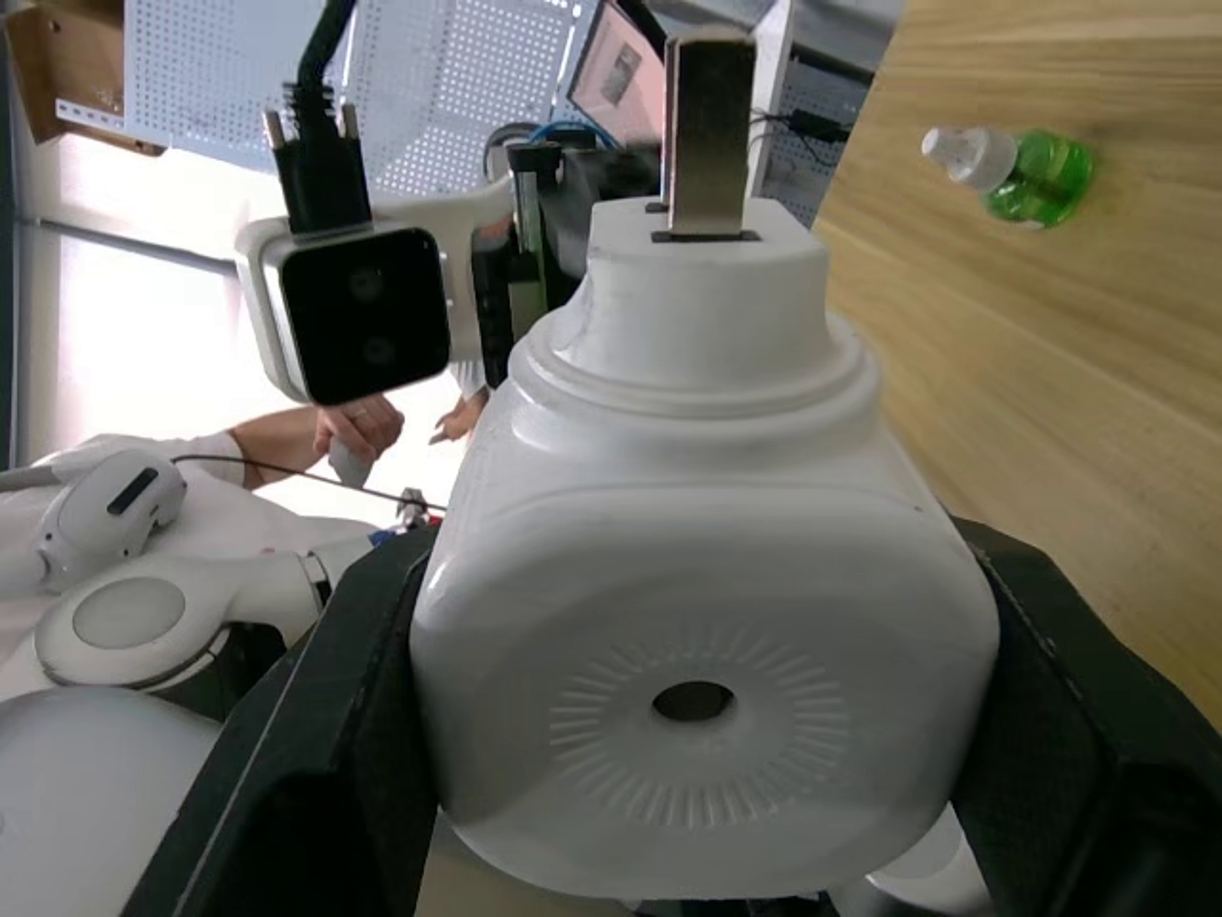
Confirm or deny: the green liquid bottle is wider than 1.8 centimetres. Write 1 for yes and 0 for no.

1

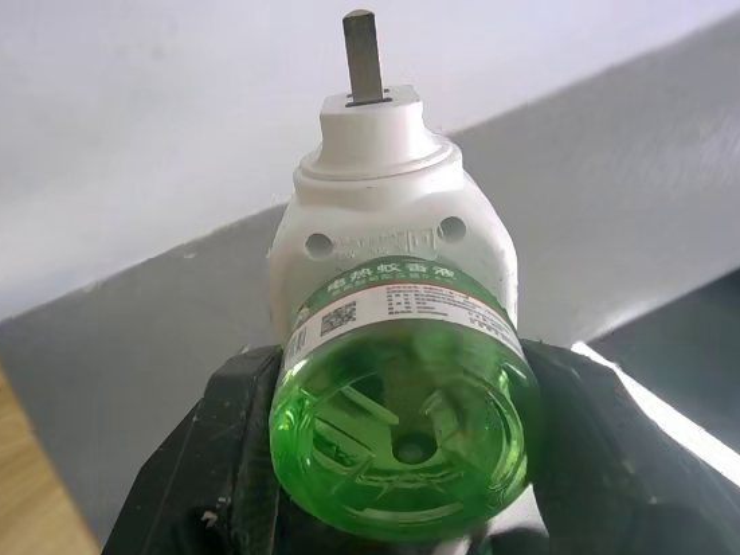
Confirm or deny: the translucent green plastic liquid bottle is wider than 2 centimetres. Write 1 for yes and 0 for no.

1

